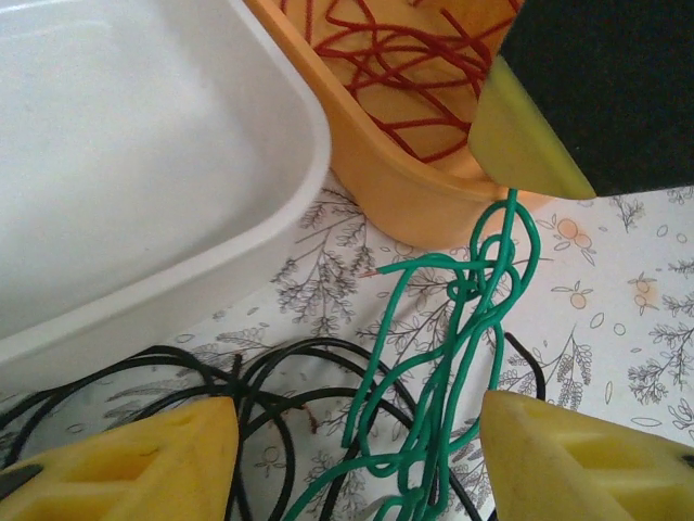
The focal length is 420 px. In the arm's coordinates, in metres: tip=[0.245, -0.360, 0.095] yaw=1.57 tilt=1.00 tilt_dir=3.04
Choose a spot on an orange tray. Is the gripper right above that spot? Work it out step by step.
Orange tray: pixel (402, 201)
Going straight down, the gripper lands at: (327, 455)
Gap right in the image ≈ 0.024 m
Gap up in the image ≈ 0.087 m
Image right, in the arm's axes = (cos(yaw), sin(yaw)) = (cos(1.57), sin(1.57)) = (0.001, 1.000)
Image up, in the arm's axes = (-sin(yaw), cos(yaw)) = (-1.000, 0.001)
Move = gap right · image right + gap up · image up = 0.024 · (0.001, 1.000) + 0.087 · (-1.000, 0.001) = (-0.087, 0.024) m
Goal = tip + move = (0.245, -0.360) + (-0.087, 0.024) = (0.158, -0.336) m
Length of the move = √((-0.087)² + 0.024²) = 0.090 m
Lined up (within 0.02 m)? 0.090 ≥ 0.02, so no
